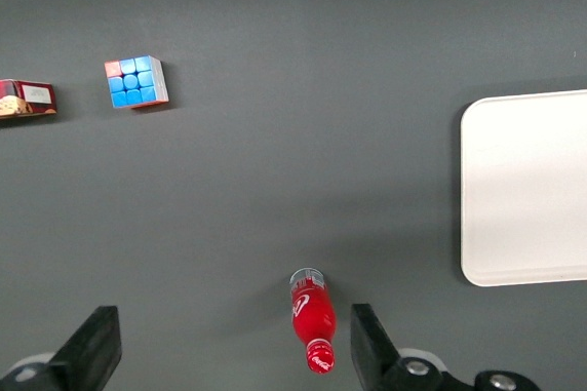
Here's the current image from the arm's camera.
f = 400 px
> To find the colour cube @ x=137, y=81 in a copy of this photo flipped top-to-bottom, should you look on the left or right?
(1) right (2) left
2
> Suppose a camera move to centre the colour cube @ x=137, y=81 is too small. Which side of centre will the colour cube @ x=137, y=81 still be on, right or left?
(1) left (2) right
1
